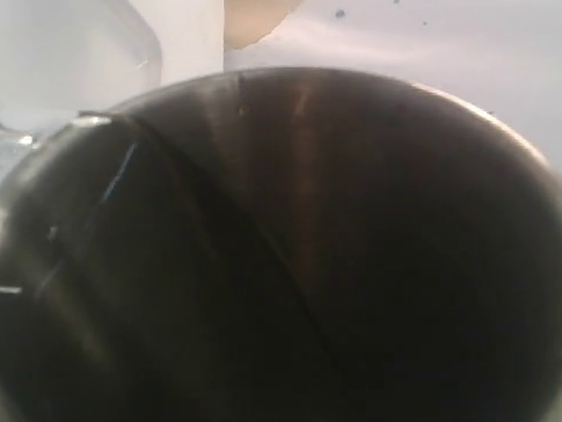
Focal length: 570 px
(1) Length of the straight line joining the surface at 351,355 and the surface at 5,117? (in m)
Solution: 0.316 m
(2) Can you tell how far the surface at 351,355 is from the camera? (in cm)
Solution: 8.7 cm
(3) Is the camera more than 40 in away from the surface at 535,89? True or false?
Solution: False
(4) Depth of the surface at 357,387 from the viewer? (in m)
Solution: 0.077 m
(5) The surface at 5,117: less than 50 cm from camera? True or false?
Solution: True
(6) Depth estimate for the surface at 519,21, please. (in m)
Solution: 0.615 m
